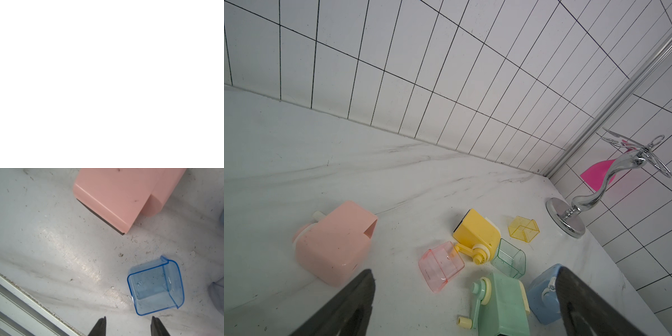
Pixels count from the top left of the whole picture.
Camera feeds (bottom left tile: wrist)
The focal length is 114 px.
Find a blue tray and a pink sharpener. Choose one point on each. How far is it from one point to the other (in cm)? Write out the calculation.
Blue tray: at (155, 286), depth ≈ 15.5 cm
Pink sharpener: at (120, 191), depth ≈ 8.0 cm
Gap in the image plane ≈ 9.0 cm
Depth gap = 15.5 − 8.0 = 7.5 cm
Straight-line distance = √(gap in the image plane² + depth gap²) = √(9.0² + 7.5²) = 11.7 cm
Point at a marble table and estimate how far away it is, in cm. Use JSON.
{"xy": [59, 249], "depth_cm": 13.6}
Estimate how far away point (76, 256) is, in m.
0.139
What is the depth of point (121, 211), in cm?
8.3
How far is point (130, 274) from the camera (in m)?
0.149
